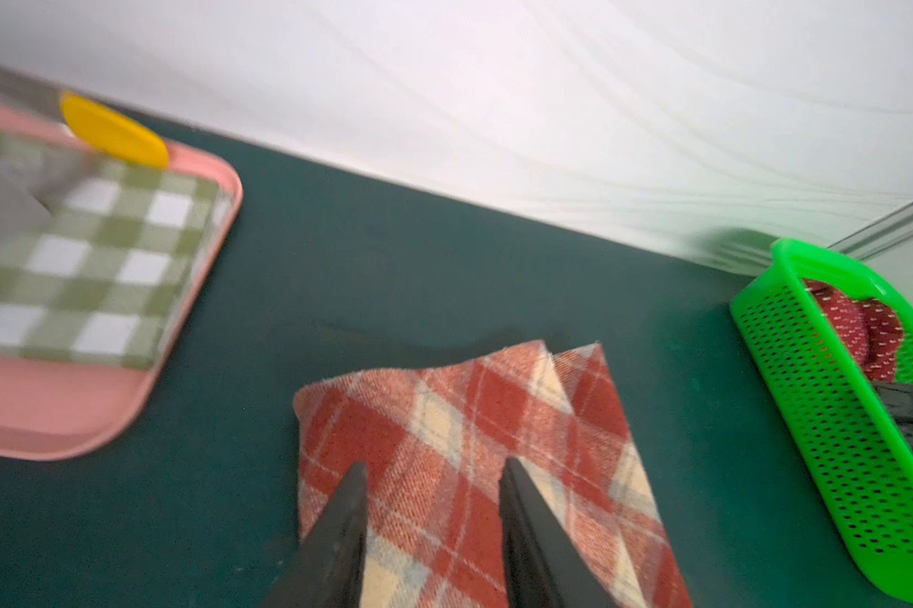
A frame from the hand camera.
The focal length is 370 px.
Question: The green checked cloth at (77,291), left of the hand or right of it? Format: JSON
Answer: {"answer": "left"}

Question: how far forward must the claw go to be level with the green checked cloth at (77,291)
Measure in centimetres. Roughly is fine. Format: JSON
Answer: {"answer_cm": 13}

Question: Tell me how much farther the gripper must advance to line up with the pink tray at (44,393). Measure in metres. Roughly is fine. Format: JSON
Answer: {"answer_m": 0.09}

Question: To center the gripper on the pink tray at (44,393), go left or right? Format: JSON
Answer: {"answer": "left"}

